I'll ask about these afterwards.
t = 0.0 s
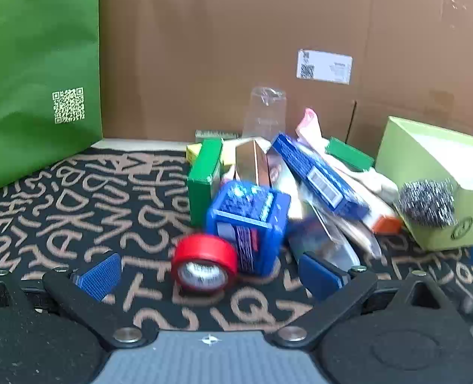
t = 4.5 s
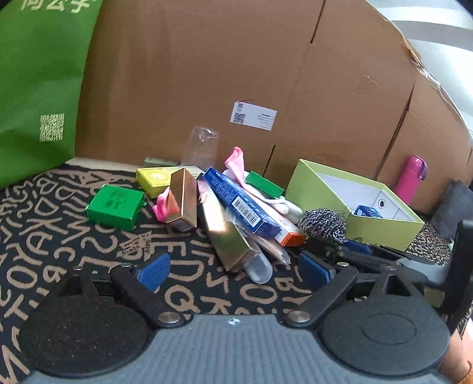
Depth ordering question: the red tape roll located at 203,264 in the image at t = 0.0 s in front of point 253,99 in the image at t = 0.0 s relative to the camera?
yep
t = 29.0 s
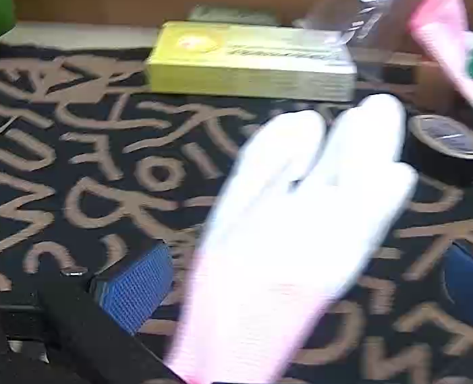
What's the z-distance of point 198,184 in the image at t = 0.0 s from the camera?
8.8 inches
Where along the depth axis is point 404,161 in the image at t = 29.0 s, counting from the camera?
10.0 inches
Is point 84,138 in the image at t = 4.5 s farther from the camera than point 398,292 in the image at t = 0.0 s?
yep
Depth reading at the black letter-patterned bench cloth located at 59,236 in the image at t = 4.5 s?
7.3 inches
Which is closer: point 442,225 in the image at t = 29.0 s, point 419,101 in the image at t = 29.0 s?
point 442,225 in the image at t = 29.0 s
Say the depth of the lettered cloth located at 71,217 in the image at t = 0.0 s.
9.5 inches
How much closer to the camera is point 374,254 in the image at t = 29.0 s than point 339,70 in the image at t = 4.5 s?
4.9 inches
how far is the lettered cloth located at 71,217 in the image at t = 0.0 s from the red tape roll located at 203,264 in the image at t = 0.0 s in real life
6.2 inches
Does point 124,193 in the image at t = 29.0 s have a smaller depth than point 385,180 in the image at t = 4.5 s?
yep
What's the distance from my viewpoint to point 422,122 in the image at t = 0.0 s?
15.3 inches
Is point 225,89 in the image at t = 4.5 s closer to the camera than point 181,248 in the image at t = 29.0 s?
nope
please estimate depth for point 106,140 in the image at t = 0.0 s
15.3 inches
